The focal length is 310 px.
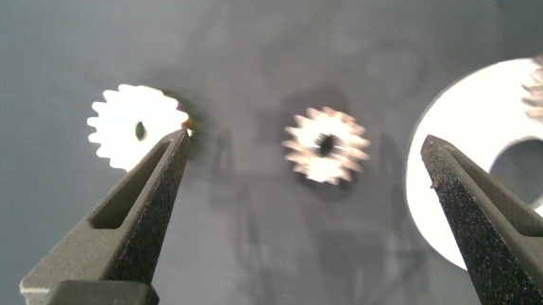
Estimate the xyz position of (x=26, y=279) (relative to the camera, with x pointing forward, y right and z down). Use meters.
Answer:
(0.065, -0.051, 0.027)

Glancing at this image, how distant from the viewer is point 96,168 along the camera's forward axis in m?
0.212

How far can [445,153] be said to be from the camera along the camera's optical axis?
0.352ft

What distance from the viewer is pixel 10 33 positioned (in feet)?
0.661

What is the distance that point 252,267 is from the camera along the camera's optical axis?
214 millimetres

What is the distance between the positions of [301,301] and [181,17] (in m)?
0.206

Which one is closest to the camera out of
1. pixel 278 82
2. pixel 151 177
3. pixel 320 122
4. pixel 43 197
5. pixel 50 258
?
pixel 50 258

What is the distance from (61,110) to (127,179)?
15.4 centimetres

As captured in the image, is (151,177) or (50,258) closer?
(50,258)

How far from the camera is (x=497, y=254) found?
0.077 metres

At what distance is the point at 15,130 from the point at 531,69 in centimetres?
33.3

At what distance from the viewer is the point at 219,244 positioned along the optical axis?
0.700 feet

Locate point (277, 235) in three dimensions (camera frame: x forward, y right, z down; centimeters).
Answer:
(20.9, 0.4, 5.7)

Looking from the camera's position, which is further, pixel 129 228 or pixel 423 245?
pixel 423 245

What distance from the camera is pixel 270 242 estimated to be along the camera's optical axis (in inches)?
8.28

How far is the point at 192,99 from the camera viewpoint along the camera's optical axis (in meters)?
0.200

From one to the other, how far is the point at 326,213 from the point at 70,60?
196 millimetres

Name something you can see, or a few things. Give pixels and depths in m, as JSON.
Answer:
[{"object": "smaller gear", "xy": [327, 144], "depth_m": 0.181}, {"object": "larger gear", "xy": [133, 124], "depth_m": 0.177}]
